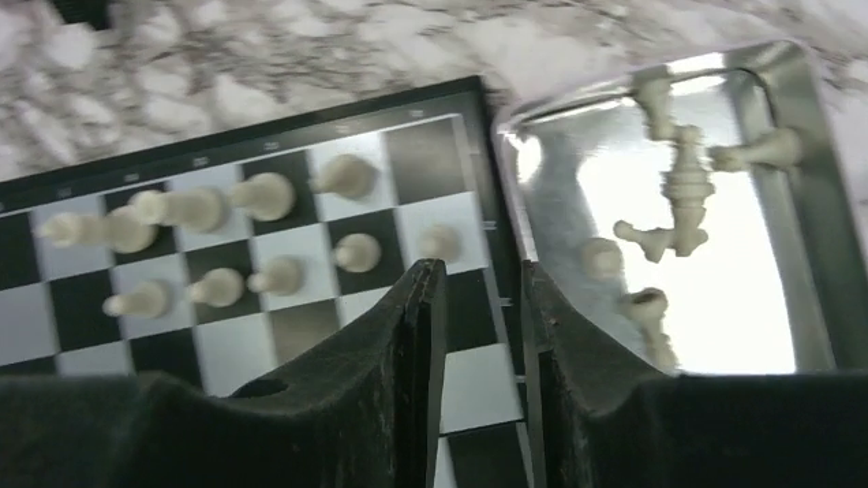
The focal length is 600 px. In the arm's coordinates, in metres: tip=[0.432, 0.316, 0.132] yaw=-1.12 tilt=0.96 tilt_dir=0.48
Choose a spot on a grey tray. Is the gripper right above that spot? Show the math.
Grey tray: at (770, 290)
Spot straight below the gripper: (503, 263)
Offset right in the picture ≈ 0.112 m
Offset up in the picture ≈ -0.013 m
Picture right, in the arm's axes = (cos(yaw), sin(yaw)) = (cos(-1.12), sin(-1.12)) = (0.436, -0.900)
Picture up, in the arm's axes = (-sin(yaw), cos(yaw)) = (0.900, 0.436)
Move = offset right * picture right + offset up * picture up = 0.112 * (0.436, -0.900) + (-0.013) * (0.900, 0.436) = (0.037, -0.106) m
New position = tip + move = (0.432, 0.316) + (0.037, -0.106) = (0.469, 0.210) m
Length of the move = sqrt(0.037^2 + (-0.106)^2) = 0.112 m
Lined up (within 0.02 m)? 0.112 >= 0.02, so no
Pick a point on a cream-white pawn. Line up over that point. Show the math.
Cream-white pawn: at (264, 193)
Spot straight below the gripper: (503, 263)
Offset right in the picture ≈ -0.096 m
Offset up in the picture ≈ 0.030 m
Picture right, in the arm's axes = (cos(yaw), sin(yaw)) = (cos(-1.12), sin(-1.12)) = (0.436, -0.900)
Picture up, in the arm's axes = (-sin(yaw), cos(yaw)) = (0.900, 0.436)
Move = offset right * picture right + offset up * picture up = -0.096 * (0.436, -0.900) + 0.030 * (0.900, 0.436) = (-0.015, 0.099) m
New position = tip + move = (0.432, 0.316) + (-0.015, 0.099) = (0.417, 0.415) m
Length of the move = sqrt((-0.015)^2 + 0.099^2) = 0.100 m
Already lined up (within 0.02 m)? 0.100 >= 0.02, so no
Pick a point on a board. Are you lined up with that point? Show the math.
Board: at (15, 290)
Spot straight below the gripper: (503, 263)
Offset right in the picture ≈ -0.212 m
Offset up in the picture ≈ -0.009 m
Picture right, in the arm's axes = (cos(yaw), sin(yaw)) = (cos(-1.12), sin(-1.12)) = (0.436, -0.900)
Picture up, in the arm's axes = (-sin(yaw), cos(yaw)) = (0.900, 0.436)
Move = offset right * picture right + offset up * picture up = -0.212 * (0.436, -0.900) + (-0.009) * (0.900, 0.436) = (-0.101, 0.187) m
New position = tip + move = (0.432, 0.316) + (-0.101, 0.187) = (0.331, 0.503) m
Length of the move = sqrt((-0.101)^2 + 0.187^2) = 0.213 m
Lined up (within 0.02 m)? 0.213 >= 0.02, so no
